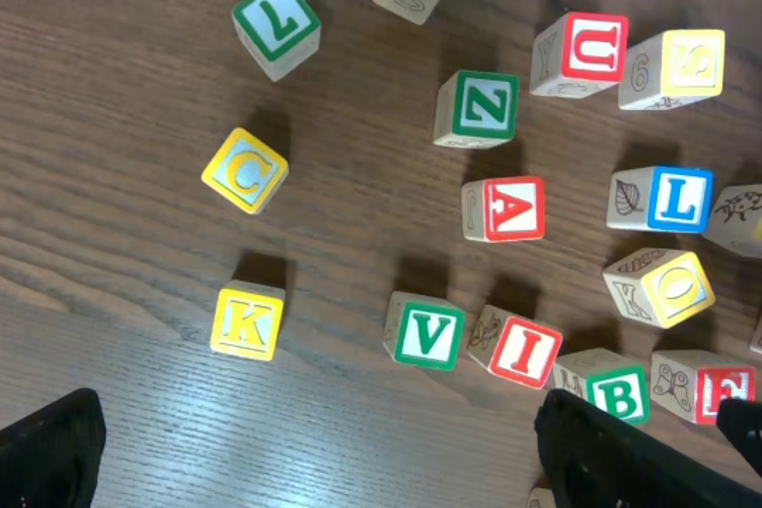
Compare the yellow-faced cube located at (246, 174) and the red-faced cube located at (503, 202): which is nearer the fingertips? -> The closer one is the yellow-faced cube.
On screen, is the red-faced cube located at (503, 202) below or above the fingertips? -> In the shot, the red-faced cube located at (503, 202) is above the fingertips.
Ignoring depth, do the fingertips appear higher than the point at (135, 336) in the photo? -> No.
